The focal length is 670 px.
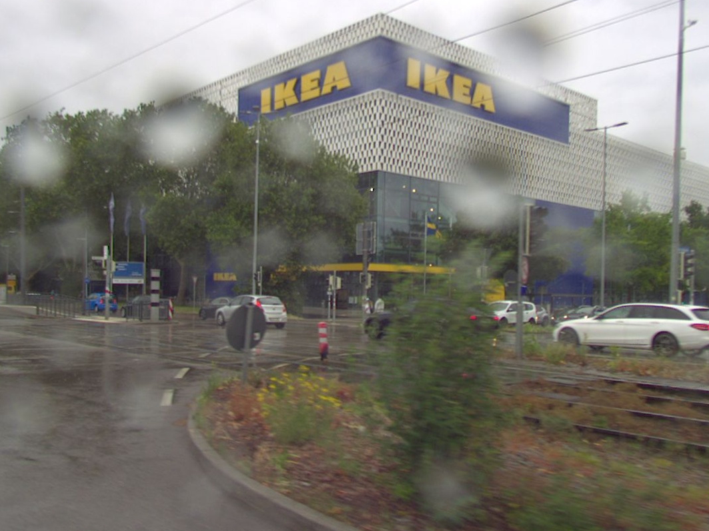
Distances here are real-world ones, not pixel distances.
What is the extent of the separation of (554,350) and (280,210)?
39.2 metres

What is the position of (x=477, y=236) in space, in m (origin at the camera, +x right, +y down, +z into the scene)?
(10.60, -2.42, 59.43)

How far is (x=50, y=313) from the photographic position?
3628cm

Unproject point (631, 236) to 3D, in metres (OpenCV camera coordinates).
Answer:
(30.27, -3.14, 76.23)

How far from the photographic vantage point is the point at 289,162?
177 ft

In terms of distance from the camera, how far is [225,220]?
5748cm

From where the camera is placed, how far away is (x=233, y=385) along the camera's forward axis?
9575 millimetres

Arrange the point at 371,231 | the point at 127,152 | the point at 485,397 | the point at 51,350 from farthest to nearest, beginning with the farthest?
the point at 127,152, the point at 371,231, the point at 51,350, the point at 485,397

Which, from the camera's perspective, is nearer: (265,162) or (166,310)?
(166,310)

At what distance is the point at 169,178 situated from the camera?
6104 centimetres

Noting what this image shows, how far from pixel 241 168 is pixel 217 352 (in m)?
41.5

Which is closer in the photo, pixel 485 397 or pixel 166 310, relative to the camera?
pixel 485 397

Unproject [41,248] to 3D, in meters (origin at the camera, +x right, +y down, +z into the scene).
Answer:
(-36.88, -2.04, 75.57)

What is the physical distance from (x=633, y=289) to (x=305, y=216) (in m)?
45.0

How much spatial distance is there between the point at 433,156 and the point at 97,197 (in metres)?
38.8

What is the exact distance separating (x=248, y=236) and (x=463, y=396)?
43405 millimetres

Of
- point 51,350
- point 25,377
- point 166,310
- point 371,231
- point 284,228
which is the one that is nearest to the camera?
point 25,377

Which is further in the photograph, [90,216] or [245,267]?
[90,216]

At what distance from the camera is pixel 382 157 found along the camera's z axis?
73961 mm

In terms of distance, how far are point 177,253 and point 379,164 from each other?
2528cm

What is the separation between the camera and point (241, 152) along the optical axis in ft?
182

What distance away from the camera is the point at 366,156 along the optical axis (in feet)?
246

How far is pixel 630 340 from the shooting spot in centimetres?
1936
